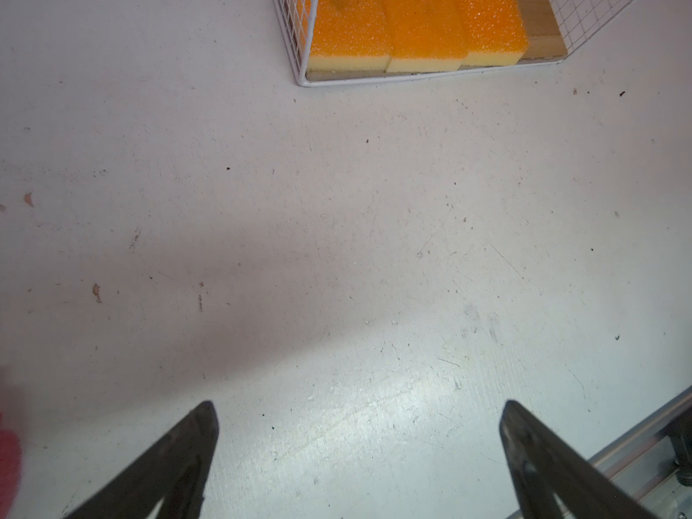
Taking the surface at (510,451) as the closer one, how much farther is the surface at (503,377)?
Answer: About 15.3 cm.
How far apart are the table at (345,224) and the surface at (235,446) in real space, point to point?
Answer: Close to 15.6 cm.
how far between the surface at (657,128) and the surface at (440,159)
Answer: Looks like 32.2 cm.
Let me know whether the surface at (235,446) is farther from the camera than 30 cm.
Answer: No.
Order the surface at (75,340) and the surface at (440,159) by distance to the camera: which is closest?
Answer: The surface at (75,340), it seems.
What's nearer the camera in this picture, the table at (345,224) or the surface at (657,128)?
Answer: The table at (345,224), I think.
